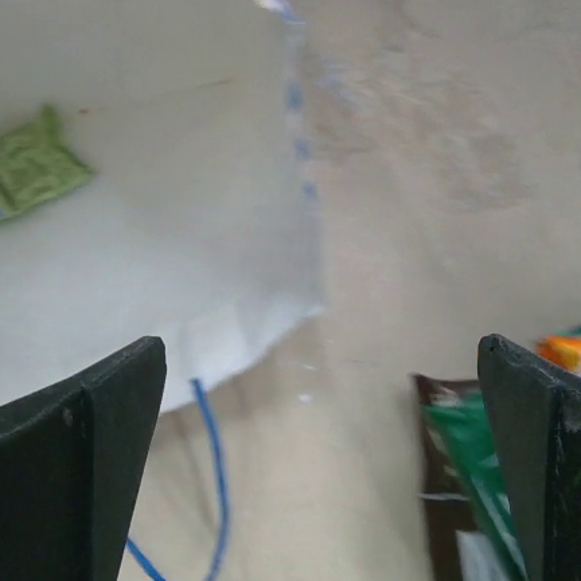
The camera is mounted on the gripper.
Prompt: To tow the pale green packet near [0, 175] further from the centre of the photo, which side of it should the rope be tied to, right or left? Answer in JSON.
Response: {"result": "left"}

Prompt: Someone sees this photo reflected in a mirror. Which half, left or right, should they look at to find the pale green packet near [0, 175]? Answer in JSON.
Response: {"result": "right"}

